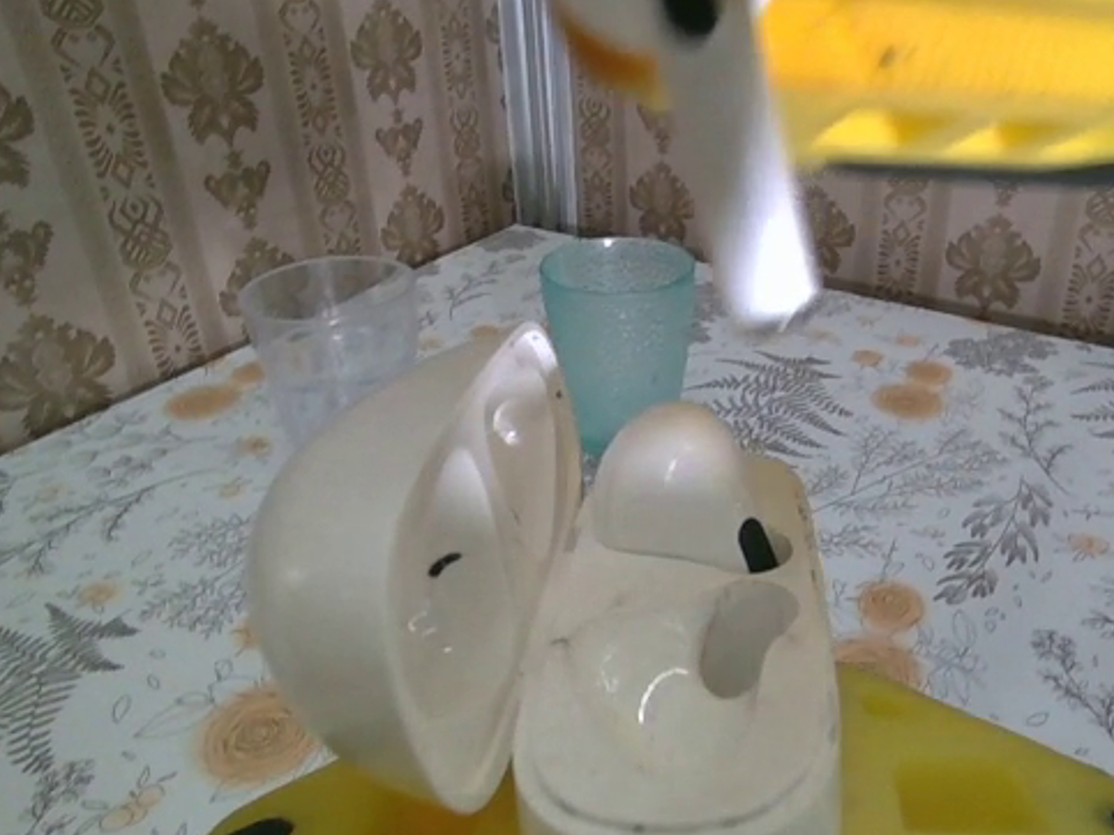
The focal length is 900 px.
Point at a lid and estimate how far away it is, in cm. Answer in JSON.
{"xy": [411, 570], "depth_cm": 5.4}
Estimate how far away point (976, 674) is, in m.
0.341
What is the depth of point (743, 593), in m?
0.066
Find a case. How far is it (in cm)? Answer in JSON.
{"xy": [676, 778], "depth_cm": 5.1}
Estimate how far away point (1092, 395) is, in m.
0.529
